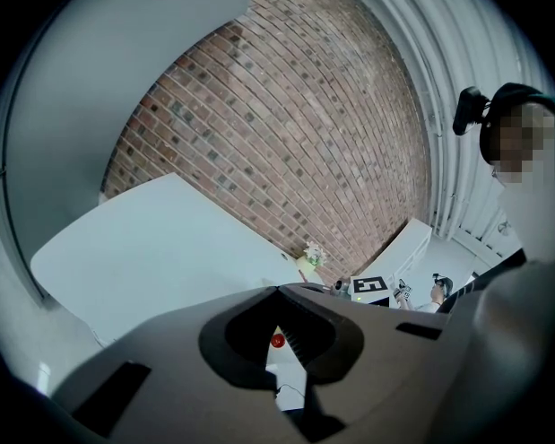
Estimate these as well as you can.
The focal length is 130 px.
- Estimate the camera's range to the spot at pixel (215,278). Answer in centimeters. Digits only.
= 32
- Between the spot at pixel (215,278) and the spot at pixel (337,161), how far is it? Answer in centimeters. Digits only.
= 80
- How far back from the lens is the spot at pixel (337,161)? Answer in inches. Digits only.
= 28
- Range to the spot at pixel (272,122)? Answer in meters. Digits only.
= 0.53
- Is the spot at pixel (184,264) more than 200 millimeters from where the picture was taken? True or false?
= true
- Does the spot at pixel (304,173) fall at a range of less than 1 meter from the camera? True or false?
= true
